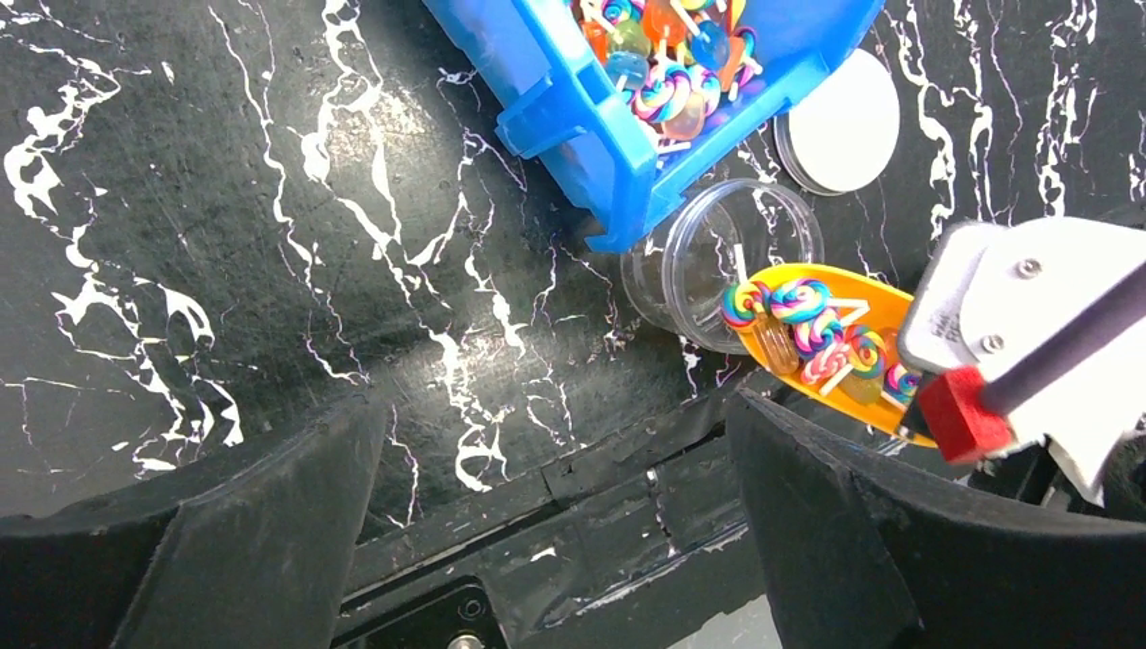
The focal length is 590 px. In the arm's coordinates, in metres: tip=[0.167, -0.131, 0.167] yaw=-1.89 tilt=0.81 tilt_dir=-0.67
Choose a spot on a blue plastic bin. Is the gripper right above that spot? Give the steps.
Blue plastic bin: pixel (566, 122)
Where the gripper would land: (451, 326)
Gap right in the picture ≈ 0.025 m
Gap up in the picture ≈ 0.082 m
Picture right, in the arm's axes = (cos(yaw), sin(yaw)) = (cos(-1.89), sin(-1.89)) = (-0.314, -0.949)
Picture up, in the arm's axes = (-sin(yaw), cos(yaw)) = (0.949, -0.314)
Move = gap right × picture right + gap up × picture up = 0.025 × (-0.314, -0.949) + 0.082 × (0.949, -0.314) = (0.070, -0.049) m
Target = tip + move = (0.167, -0.131) + (0.070, -0.049) = (0.237, -0.180) m
Length of the move = √(0.070² + (-0.049)²) = 0.085 m
Lined up (within 0.02 m)? 0.085 ≥ 0.02, so no
